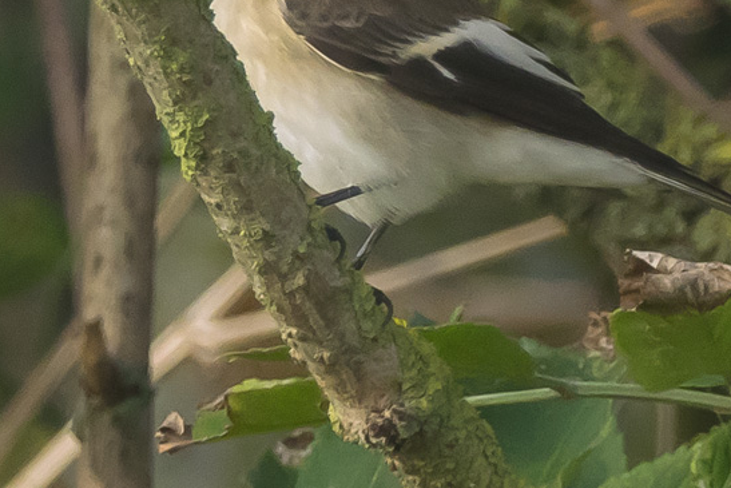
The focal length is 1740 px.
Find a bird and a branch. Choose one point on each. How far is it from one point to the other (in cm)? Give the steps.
Bird: at (397, 62), depth ≈ 34.5 cm
Branch: at (118, 268), depth ≈ 33.8 cm
Gap in the image plane ≈ 6.8 cm
Depth gap = 34.5 − 33.8 = 0.7 cm
Straight-line distance = √(gap in the image plane² + depth gap²) = √(6.8² + 0.7²) = 6.8 cm
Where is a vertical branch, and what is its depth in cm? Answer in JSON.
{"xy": [60, 82], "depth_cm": 41.3}
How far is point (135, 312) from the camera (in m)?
0.336
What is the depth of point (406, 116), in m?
0.344
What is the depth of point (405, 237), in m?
0.504
